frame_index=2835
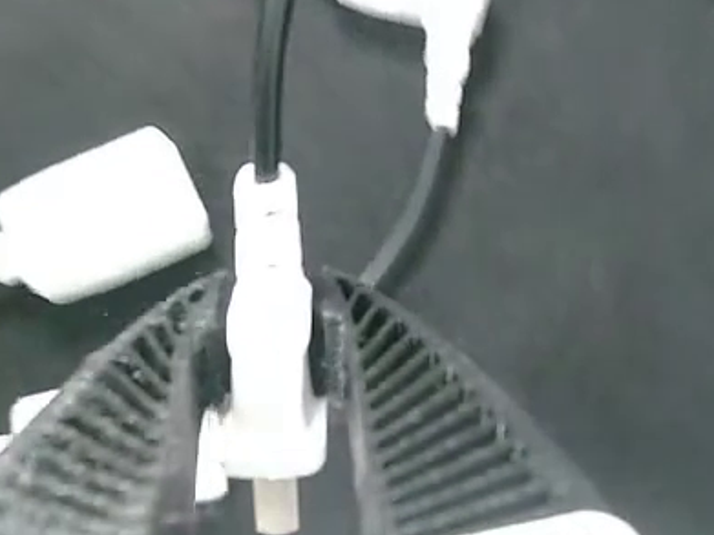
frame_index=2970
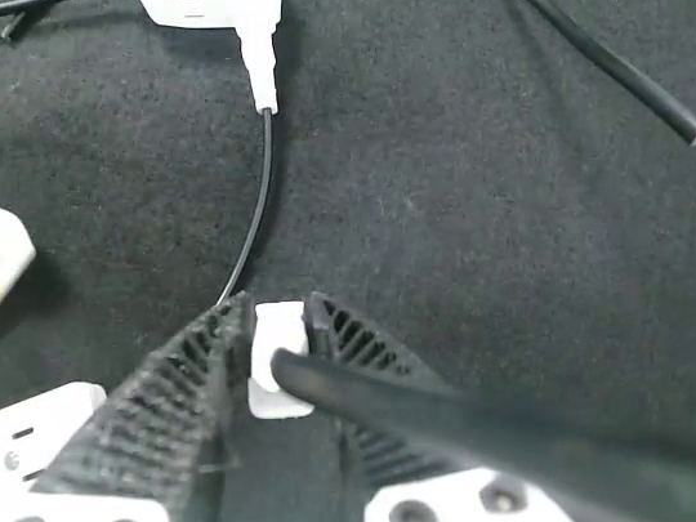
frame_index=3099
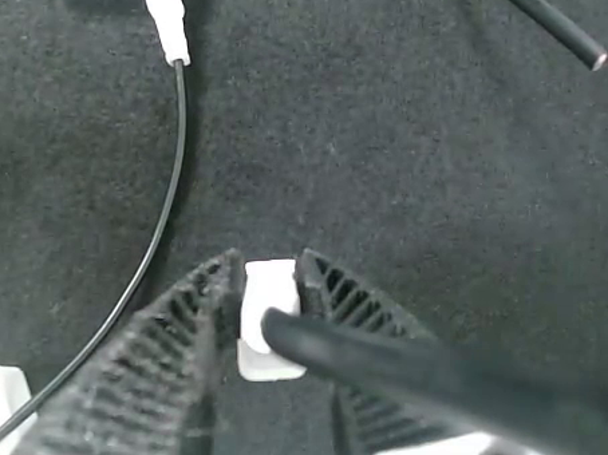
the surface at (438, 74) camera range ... 8.1 inches
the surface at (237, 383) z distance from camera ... 7.3 inches
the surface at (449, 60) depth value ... 8.1 inches
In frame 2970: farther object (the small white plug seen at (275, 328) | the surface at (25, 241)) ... the surface at (25, 241)
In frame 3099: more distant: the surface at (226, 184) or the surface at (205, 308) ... the surface at (226, 184)
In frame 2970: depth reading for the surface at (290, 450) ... 7.2 inches
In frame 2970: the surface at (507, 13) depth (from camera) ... 8.6 inches
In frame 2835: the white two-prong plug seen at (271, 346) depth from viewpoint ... 4.8 inches
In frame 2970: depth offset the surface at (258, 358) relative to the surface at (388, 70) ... -3.5 inches
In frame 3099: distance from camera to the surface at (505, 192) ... 7.8 inches
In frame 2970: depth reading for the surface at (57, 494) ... 3.1 inches
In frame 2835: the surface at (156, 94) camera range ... 9.7 inches
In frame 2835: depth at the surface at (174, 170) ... 8.9 inches
